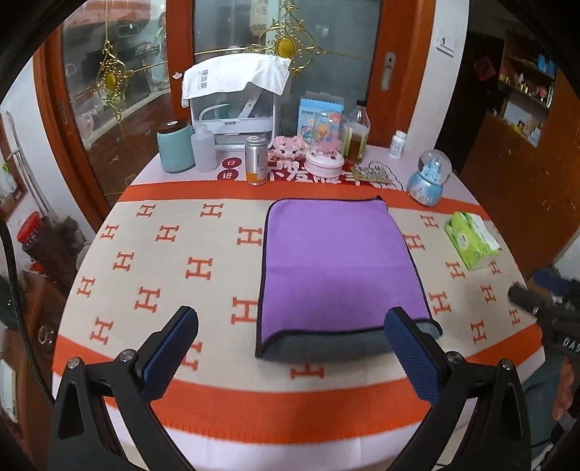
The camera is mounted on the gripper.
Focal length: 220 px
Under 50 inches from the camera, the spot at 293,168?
Yes
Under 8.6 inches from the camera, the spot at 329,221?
No
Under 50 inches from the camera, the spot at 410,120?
Yes
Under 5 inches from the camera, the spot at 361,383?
No
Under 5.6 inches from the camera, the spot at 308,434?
No
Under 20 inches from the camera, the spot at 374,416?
Yes
